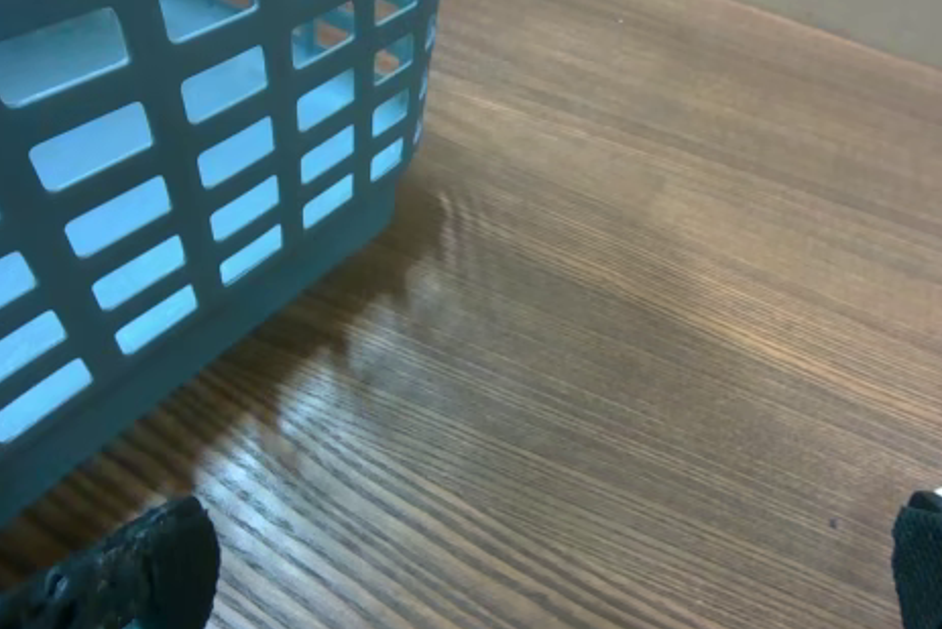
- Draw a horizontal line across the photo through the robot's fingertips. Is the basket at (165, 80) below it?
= No.
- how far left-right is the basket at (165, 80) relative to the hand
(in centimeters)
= 9.1 left
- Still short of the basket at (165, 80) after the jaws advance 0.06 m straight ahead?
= Yes.
